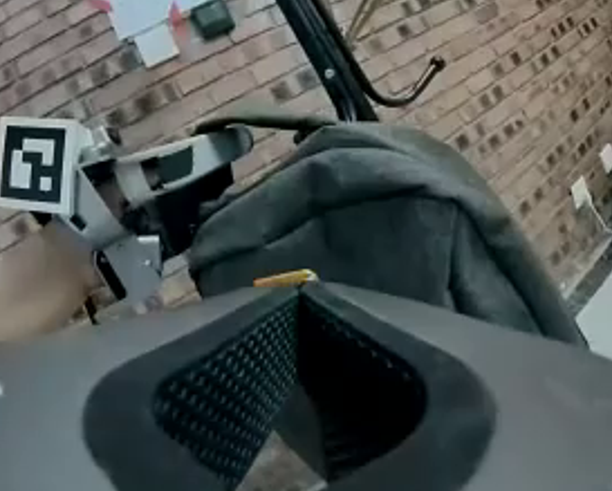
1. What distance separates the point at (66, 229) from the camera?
0.240m
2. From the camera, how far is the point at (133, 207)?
0.239m
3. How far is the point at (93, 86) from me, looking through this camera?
0.657m
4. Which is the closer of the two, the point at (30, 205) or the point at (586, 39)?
the point at (30, 205)
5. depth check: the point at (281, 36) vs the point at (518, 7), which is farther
the point at (518, 7)
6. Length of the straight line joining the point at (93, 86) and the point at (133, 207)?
0.649m
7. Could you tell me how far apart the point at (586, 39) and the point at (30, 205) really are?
1.629m
